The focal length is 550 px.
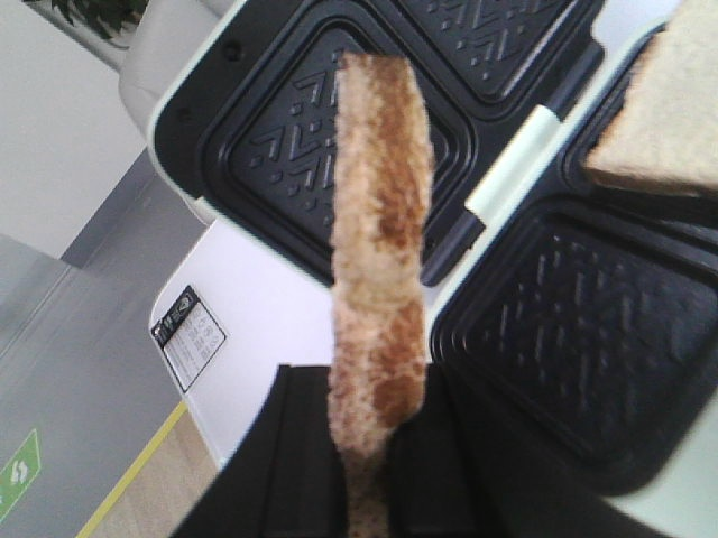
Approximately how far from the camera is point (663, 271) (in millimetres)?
267

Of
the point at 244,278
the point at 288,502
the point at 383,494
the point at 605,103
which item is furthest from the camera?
the point at 244,278

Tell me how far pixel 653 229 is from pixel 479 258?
0.094m

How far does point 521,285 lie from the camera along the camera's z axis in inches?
12.20

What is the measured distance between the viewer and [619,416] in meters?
0.245

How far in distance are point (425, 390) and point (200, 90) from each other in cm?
19.9

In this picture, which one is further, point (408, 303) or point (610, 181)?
point (610, 181)

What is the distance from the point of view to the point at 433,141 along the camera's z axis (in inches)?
12.71

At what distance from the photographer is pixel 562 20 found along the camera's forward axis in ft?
1.103

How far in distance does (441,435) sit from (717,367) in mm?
182

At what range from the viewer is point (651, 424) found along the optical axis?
0.772 feet

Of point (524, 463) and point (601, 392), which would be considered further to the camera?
point (601, 392)

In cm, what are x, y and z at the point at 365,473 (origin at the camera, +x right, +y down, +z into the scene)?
(0.2, 4.2, 10.8)

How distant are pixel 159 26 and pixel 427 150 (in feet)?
3.663

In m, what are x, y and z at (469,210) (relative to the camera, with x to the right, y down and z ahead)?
(0.071, -0.029, 0.344)

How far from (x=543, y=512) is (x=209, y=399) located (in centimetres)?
49.1

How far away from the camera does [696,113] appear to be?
0.880 ft

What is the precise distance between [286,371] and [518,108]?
0.270 metres

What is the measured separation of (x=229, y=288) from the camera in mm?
597

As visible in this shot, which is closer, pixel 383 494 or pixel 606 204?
pixel 383 494

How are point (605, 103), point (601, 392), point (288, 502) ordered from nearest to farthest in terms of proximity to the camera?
1. point (288, 502)
2. point (601, 392)
3. point (605, 103)

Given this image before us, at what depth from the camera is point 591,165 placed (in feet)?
0.972

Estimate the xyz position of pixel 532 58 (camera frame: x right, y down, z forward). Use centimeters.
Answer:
(10.7, -11.9, 33.6)
